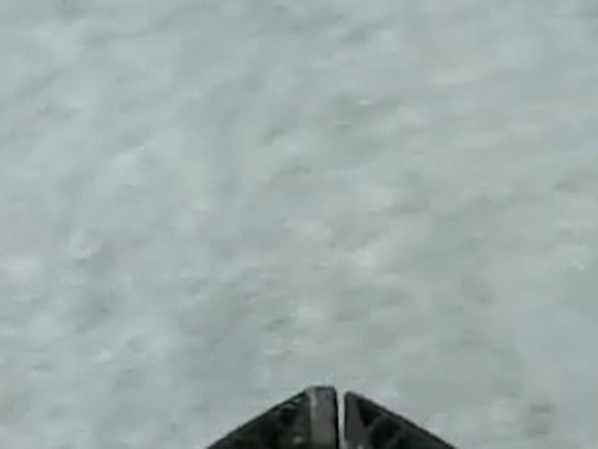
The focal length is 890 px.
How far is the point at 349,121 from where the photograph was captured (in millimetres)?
240

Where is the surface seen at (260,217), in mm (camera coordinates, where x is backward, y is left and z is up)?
(-232, 10, 2)

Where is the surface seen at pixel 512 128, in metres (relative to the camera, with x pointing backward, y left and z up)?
(-0.237, -0.057, 0.026)

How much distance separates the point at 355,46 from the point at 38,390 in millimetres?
121

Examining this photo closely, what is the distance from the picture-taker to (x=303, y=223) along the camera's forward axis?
23.1cm

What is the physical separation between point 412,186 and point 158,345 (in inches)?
3.00

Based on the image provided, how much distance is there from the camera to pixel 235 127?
0.788 feet

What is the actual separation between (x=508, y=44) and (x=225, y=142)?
0.082 metres

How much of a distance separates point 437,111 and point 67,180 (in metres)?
0.098

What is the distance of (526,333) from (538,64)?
0.076 meters

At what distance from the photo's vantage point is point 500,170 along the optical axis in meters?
0.234

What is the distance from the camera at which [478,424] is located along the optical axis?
0.695 ft

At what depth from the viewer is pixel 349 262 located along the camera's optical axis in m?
0.228

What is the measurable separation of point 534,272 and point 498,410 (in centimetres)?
3.7

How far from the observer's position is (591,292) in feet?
0.725

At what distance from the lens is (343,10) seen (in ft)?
0.819

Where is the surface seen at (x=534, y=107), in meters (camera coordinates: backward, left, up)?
(-0.239, -0.063, 0.032)

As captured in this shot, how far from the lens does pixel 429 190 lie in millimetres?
233
